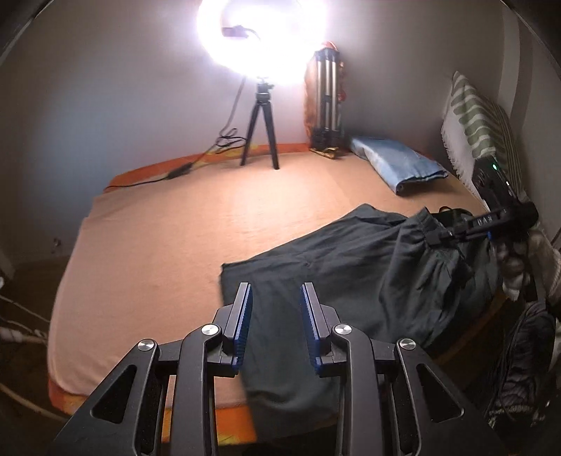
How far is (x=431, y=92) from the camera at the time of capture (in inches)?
16.91

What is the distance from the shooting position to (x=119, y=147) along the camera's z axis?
450mm

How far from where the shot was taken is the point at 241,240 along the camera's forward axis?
0.315 metres

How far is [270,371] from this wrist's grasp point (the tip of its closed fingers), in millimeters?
117

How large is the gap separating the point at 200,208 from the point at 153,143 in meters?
0.304

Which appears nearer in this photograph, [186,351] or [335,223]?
[186,351]

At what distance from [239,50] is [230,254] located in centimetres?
44.2

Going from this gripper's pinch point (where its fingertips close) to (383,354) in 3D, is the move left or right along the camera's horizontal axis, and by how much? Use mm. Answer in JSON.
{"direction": "right", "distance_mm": 40}

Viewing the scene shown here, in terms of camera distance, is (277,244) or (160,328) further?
(277,244)

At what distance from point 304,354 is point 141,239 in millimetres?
315

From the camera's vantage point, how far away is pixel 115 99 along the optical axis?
1.147ft

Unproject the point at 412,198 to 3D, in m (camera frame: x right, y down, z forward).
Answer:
(0.312, -0.075, 0.413)

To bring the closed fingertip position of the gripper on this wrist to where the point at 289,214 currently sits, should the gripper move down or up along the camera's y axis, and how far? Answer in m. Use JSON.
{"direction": "up", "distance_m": 0.062}

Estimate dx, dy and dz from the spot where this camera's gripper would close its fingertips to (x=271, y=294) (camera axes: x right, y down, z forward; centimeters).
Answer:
(-0.5, 4.0, 11.7)

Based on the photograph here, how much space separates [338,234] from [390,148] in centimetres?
39.1

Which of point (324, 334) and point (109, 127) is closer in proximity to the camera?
point (324, 334)

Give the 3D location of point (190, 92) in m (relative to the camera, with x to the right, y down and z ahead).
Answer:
(-0.208, -0.340, 0.415)

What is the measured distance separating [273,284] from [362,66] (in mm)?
589

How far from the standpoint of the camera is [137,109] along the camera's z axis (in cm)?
39.7

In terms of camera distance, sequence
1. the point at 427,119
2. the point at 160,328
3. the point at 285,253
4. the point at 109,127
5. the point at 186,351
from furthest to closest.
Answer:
the point at 427,119 → the point at 109,127 → the point at 285,253 → the point at 160,328 → the point at 186,351

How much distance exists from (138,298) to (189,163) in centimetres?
32.6

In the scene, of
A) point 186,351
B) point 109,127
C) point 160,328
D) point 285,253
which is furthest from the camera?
point 109,127

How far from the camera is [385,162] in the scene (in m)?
0.443

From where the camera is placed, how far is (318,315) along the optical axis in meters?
0.087

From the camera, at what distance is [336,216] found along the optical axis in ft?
1.175

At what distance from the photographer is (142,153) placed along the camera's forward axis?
48.9cm

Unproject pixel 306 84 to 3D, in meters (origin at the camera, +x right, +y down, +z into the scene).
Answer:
(0.076, -0.365, 0.440)
